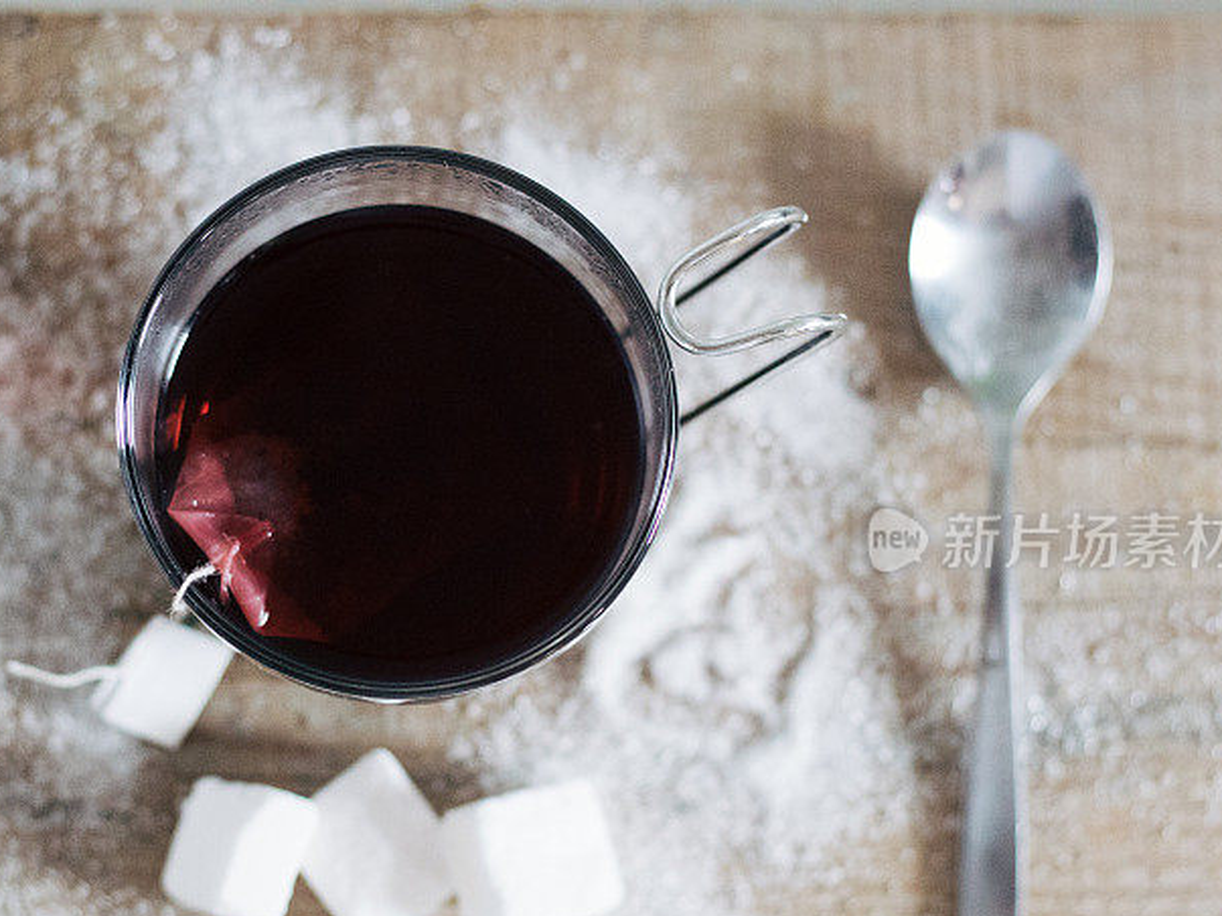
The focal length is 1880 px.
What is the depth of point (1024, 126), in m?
0.301
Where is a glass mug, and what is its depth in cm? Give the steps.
Position in the image: (519, 219)
Edge pixels: (118, 414), (842, 317)
Size in the image = sqrt((842 - 118)**2 + (414 - 317)**2) = 730 px
Physical size ~ 9.8 cm
Distance = focal length * physical size / size in the image = 1880 * 9.8 / 730 = 25.2 cm
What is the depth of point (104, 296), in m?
0.295
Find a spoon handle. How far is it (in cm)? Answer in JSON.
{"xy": [994, 783], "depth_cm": 29.4}
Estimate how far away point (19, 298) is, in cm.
29.5
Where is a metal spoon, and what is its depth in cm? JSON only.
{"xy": [1006, 363], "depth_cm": 29.5}
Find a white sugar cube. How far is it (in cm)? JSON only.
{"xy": [375, 854], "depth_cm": 28.9}
